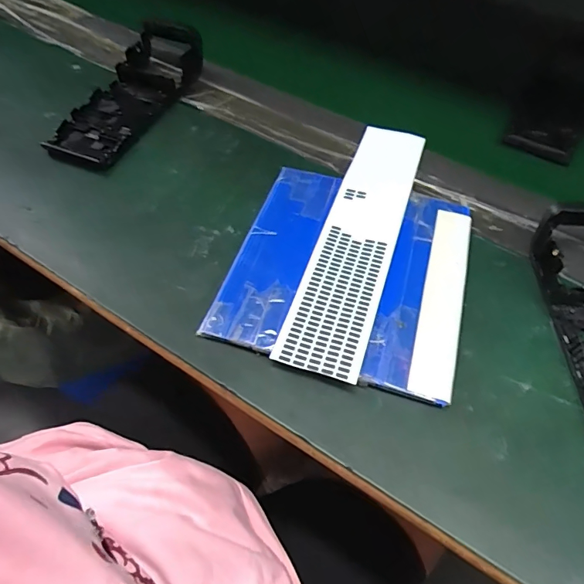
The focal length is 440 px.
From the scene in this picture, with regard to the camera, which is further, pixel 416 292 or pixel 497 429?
pixel 416 292

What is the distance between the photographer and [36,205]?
0.419 m

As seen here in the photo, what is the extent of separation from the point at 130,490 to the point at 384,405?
0.683 feet

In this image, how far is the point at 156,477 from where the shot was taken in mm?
359

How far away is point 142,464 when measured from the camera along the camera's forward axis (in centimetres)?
36.5

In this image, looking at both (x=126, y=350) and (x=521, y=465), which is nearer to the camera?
(x=521, y=465)

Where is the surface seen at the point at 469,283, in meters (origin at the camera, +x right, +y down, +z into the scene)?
(0.152, -0.008, 0.377)

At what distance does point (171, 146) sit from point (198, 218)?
0.345 ft

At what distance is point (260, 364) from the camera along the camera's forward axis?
33.4 centimetres

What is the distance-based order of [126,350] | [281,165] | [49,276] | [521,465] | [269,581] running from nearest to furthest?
[521,465], [269,581], [49,276], [281,165], [126,350]

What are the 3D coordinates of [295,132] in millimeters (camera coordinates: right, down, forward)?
(4, -179, 494)

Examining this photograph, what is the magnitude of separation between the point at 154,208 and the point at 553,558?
40.6cm

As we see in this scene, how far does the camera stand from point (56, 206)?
41.8cm

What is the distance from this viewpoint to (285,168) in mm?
449

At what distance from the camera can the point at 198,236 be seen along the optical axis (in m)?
0.402

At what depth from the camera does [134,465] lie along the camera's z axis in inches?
14.31

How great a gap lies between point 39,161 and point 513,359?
0.482 m

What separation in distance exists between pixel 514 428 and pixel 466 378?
0.150ft

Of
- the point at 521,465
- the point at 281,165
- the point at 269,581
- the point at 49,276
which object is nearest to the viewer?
the point at 521,465

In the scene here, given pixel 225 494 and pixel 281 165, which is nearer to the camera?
pixel 225 494

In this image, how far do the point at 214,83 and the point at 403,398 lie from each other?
1.420 ft

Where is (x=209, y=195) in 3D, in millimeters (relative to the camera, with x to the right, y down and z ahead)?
(-81, -95, 433)

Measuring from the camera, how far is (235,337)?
340 millimetres
